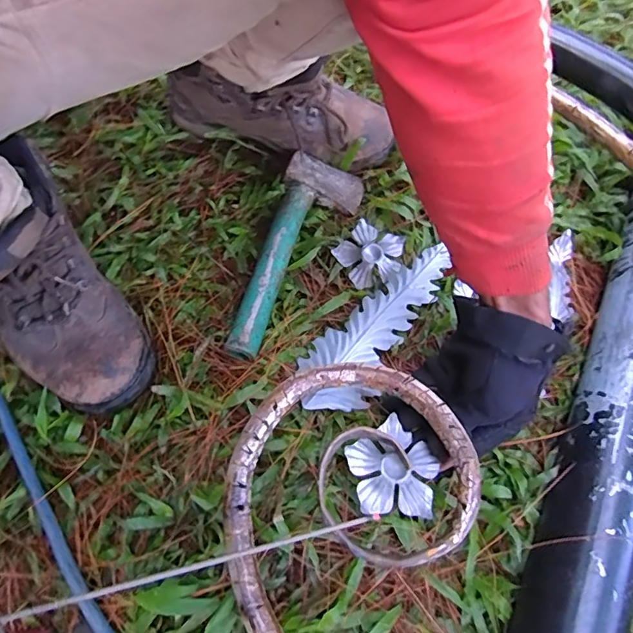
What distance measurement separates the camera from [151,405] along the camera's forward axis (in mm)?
451

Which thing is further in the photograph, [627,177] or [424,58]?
[627,177]

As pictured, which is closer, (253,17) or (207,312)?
(253,17)

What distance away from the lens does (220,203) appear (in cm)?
56.0

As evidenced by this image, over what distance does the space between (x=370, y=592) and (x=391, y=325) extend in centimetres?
23.4

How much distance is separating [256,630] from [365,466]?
0.456 ft

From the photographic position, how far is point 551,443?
0.448 metres

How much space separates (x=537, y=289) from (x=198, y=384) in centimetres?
30.5

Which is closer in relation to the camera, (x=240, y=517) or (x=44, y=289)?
(x=240, y=517)

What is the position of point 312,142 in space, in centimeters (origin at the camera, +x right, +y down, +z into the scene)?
(-0.4, -20.0, 55.8)

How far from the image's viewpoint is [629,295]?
1.535 ft

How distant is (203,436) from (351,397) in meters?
0.140

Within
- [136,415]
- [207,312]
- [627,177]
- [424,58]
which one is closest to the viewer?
[424,58]

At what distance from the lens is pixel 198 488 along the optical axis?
0.426 m

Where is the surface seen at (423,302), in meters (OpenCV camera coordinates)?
(0.111, -0.014, 0.505)

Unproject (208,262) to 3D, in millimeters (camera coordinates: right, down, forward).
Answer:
(-119, -60, 532)

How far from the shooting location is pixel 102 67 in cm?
38.2

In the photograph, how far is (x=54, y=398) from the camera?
0.428 m

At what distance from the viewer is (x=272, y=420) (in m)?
0.383

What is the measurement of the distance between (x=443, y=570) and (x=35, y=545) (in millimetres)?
337

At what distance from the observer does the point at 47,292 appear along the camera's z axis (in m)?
0.413

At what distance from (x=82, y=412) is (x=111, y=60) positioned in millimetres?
301

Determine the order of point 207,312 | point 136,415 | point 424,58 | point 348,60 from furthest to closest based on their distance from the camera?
point 348,60, point 207,312, point 136,415, point 424,58
